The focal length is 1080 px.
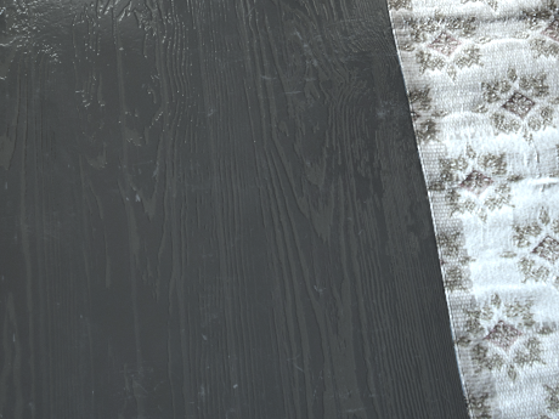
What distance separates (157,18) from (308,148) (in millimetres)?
379

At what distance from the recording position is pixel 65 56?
1.93 m

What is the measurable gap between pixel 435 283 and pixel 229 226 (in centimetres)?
35

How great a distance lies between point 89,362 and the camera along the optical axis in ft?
5.67

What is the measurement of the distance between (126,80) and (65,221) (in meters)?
0.28

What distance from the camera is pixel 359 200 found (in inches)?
71.9

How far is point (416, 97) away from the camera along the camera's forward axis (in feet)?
6.18

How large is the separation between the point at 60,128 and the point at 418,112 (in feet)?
2.06

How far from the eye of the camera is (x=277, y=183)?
184 cm

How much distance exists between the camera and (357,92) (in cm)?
190

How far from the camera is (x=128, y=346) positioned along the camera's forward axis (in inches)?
68.5

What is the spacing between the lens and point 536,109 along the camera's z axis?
1.88 m

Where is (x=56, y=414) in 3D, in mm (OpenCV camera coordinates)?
(-352, 324, 1700)

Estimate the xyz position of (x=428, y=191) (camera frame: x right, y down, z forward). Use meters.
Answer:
(0.25, -0.03, 1.82)

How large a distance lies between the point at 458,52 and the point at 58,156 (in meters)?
0.73

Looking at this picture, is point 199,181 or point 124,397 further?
point 199,181

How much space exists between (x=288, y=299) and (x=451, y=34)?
1.86 feet

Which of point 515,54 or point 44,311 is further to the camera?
point 515,54

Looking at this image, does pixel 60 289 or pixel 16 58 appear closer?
pixel 60 289

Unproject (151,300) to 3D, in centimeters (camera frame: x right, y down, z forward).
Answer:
(-21, 15, 177)

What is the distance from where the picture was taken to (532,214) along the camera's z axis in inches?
71.3
